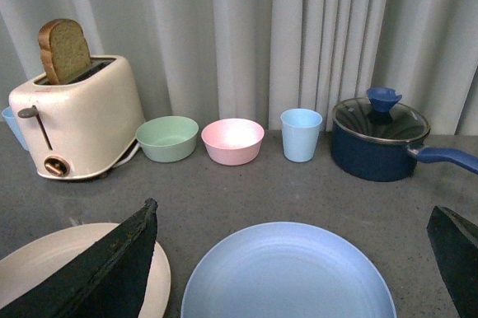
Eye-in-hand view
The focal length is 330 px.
Lining the jaws up with the cream plate @ 33,263 requires a translation of 0.29 meters to the left and 0.25 meters down.
The along-axis distance from the fingertips to the cream plate @ 33,263 works out to 0.19 meters.
